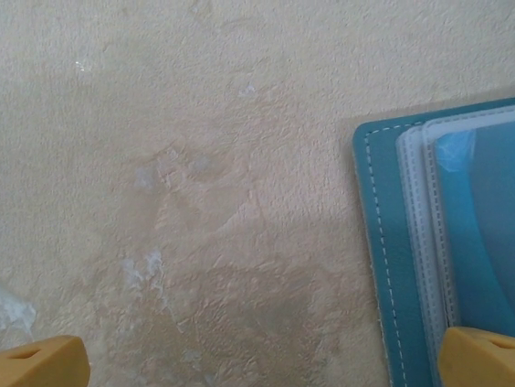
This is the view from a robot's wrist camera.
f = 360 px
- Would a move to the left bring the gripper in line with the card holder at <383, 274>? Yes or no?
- No
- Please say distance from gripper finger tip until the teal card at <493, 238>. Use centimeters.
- Approximately 7.1 cm.
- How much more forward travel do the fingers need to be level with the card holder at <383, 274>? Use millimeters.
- Approximately 17 mm.
